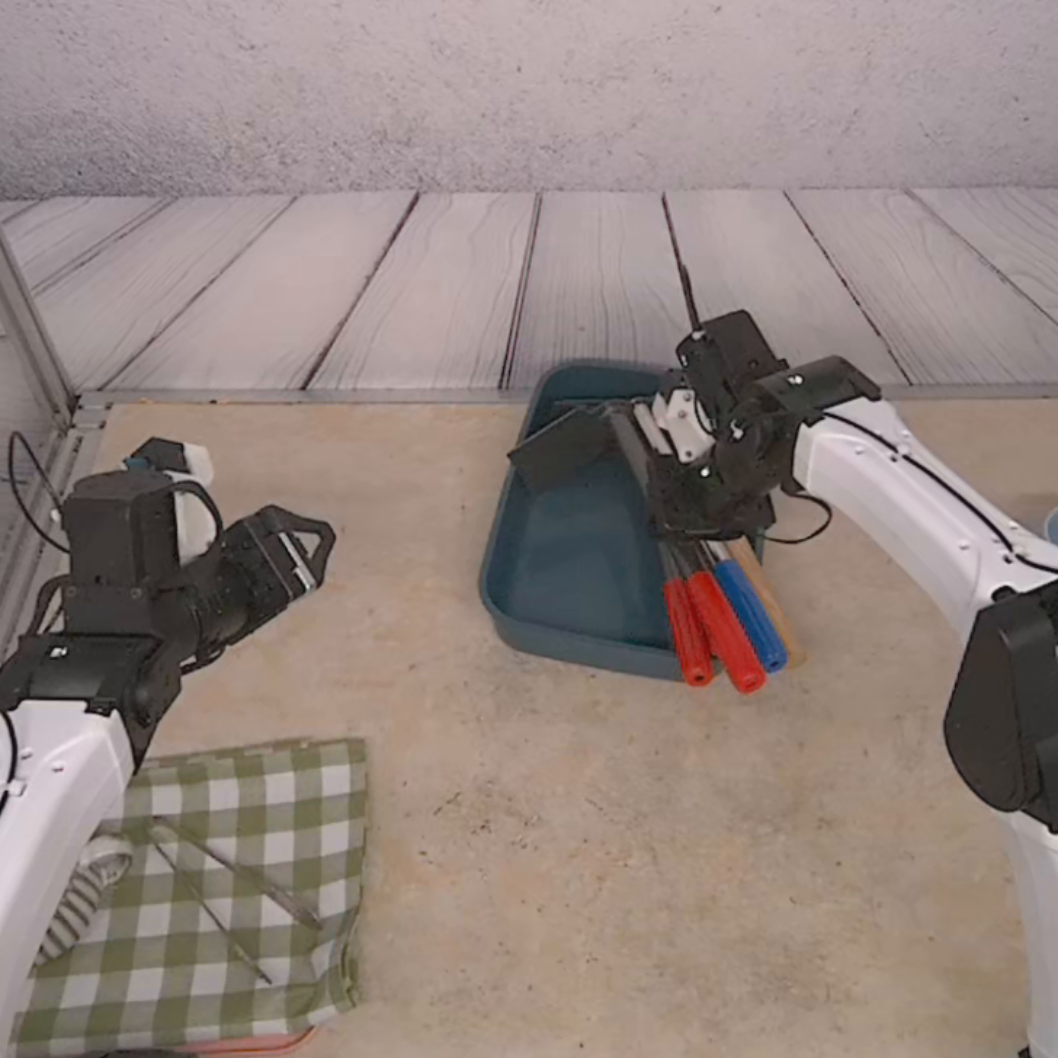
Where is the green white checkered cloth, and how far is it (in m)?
(234, 922), 0.859 m
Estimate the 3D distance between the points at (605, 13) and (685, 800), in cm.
67.6
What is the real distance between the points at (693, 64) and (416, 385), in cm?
47.7
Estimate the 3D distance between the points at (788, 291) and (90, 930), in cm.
88.4
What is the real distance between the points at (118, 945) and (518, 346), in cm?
70.2
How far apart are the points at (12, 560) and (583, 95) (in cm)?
75.2
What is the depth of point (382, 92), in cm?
100.1
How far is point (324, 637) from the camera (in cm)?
104.0
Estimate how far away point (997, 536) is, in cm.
60.9
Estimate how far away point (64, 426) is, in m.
1.258
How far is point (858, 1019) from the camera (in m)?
0.818
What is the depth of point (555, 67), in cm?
98.3
